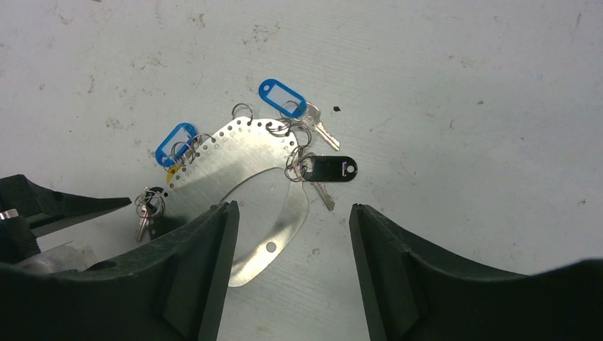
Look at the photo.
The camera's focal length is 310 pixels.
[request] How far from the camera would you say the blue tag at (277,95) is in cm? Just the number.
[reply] 28.3
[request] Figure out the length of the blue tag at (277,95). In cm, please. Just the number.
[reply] 5.0
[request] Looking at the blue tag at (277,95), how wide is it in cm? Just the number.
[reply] 2.1
